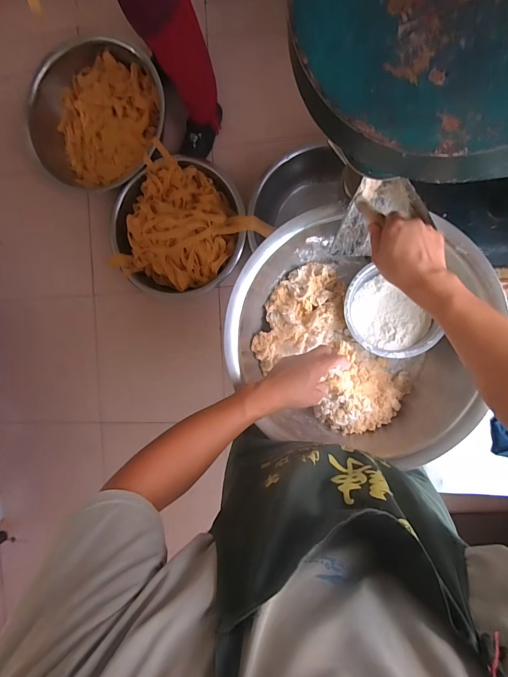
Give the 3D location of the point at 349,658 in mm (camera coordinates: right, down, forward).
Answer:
(56, 188, 202)

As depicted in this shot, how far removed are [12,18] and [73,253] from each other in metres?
1.014

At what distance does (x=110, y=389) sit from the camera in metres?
1.533

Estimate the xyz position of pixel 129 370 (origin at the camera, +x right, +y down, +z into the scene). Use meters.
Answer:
(-0.546, 0.139, 1.508)

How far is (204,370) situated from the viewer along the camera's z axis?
4.715ft

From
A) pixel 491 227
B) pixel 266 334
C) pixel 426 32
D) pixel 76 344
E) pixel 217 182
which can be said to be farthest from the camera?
pixel 76 344

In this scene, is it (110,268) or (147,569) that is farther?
(110,268)

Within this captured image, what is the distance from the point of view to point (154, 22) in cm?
105.4

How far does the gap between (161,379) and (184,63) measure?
1179 millimetres

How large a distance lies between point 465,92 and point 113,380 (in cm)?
152.3

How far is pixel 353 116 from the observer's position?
28.9 cm

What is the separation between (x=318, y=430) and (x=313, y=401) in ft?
0.583

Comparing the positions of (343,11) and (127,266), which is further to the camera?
(127,266)

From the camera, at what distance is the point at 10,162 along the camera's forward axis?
1594mm

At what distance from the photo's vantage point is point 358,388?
66.7cm

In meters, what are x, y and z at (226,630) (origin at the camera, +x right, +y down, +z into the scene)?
(-0.018, 0.187, 0.221)

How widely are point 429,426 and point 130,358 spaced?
121.8cm

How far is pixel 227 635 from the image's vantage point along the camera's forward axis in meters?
0.218

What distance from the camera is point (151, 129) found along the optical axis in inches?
55.52

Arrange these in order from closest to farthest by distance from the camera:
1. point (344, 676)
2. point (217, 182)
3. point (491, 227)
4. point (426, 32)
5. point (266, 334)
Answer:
point (344, 676), point (426, 32), point (266, 334), point (491, 227), point (217, 182)

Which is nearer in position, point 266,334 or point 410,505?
point 410,505

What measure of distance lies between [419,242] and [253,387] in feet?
0.964

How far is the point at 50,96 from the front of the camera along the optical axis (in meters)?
1.382
